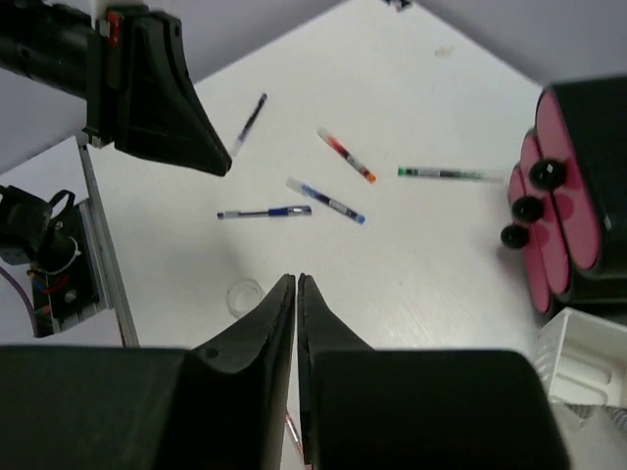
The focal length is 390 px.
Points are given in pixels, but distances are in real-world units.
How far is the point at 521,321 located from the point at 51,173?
0.829 metres

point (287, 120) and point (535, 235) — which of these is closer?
point (535, 235)

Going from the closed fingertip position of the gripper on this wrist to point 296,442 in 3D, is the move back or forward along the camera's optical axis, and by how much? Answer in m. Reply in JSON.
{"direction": "back", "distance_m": 0.083}

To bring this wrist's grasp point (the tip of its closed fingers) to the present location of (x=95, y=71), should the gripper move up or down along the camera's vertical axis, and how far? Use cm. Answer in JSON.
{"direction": "up", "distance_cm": 13.2}

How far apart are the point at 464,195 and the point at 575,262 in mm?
216

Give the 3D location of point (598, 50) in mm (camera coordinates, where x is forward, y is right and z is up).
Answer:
(490, 367, 246)

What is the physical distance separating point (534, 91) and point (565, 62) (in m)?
0.054

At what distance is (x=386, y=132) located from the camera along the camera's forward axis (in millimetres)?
604

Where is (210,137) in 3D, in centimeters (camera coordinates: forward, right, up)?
(30.8, -8.3, 8.3)

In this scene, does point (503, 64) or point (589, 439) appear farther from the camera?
point (503, 64)

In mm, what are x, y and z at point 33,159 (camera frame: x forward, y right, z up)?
(766, -565, 165)

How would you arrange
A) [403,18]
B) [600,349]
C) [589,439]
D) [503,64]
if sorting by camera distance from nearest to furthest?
[589,439] < [600,349] < [503,64] < [403,18]

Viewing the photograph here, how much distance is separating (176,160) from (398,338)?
0.311 m

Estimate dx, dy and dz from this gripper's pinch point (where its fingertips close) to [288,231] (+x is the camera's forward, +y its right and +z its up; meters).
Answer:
(0.407, -0.030, 0.030)

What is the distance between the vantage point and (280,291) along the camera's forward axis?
0.419 ft

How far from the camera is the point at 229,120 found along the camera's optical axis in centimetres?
69.8

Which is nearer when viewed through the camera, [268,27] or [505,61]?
[505,61]

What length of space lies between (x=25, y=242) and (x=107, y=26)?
0.389 meters

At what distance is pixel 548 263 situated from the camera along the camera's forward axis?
0.379m

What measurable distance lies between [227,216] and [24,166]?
0.491 m

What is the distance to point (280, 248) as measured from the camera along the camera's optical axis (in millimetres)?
546

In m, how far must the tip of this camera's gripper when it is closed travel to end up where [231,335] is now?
0.062

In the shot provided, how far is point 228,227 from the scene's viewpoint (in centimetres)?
58.3

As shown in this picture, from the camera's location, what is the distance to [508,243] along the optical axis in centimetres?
44.1

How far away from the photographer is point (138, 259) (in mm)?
591

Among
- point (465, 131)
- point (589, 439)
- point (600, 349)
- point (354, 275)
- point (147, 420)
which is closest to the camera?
point (147, 420)

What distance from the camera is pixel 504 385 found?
0.107 feet
